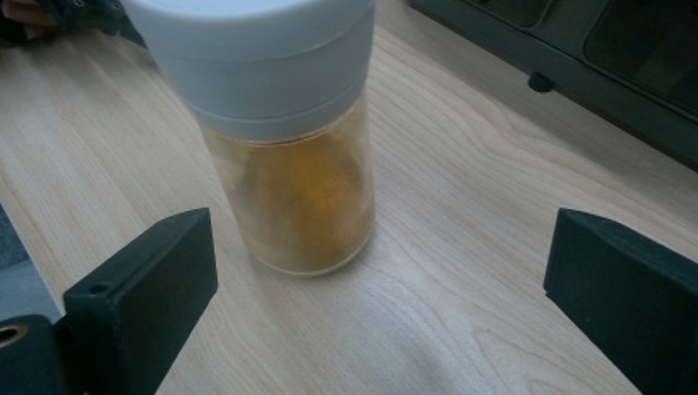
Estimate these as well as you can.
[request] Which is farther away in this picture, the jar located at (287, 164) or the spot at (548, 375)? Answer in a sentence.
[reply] Of the jar located at (287, 164) and the spot at (548, 375), the camera is farther from the spot at (548, 375).
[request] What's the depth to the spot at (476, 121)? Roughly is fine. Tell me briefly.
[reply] The scene depth at the spot at (476, 121) is 23 cm.
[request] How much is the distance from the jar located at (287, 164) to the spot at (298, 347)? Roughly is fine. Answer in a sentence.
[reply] The 3D distance between the jar located at (287, 164) and the spot at (298, 347) comes to 9 cm.
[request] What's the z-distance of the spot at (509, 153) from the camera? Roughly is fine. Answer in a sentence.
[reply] Relative to the camera, the spot at (509, 153) sits at a depth of 22 cm.
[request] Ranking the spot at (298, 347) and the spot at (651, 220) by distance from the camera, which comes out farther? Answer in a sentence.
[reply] Depth comparison of the spot at (298, 347) and the spot at (651, 220): the farther is the spot at (651, 220).
